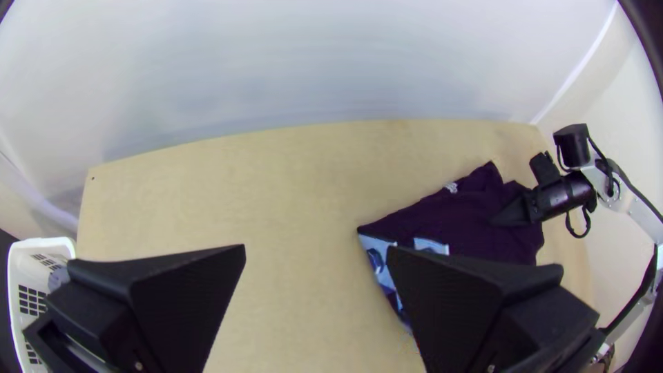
Q1. Let me know the depth of point (x=377, y=265). Reply in plain English.
A1. Approximately 275 millimetres.

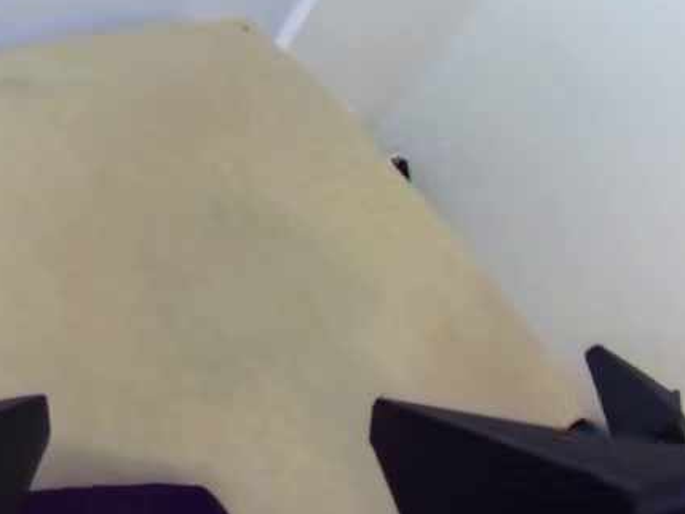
Q2. Let me know the depth of point (x=29, y=185). Reply in plain English.
A2. Approximately 311 millimetres.

